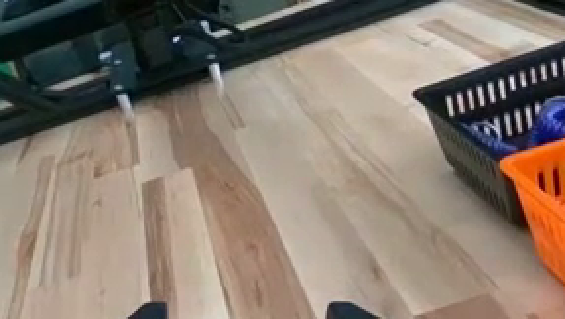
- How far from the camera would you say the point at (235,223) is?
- Roughly 43.3 centimetres
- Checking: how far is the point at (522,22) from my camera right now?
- Roughly 63.8 centimetres
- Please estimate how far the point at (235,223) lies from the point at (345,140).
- Roughly 12.1 centimetres
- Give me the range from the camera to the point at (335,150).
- Roughly 49.4 centimetres
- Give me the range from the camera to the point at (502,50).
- Roughly 58.8 centimetres
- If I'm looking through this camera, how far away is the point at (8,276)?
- Roughly 43.9 centimetres
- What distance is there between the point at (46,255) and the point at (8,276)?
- Roughly 3.1 centimetres
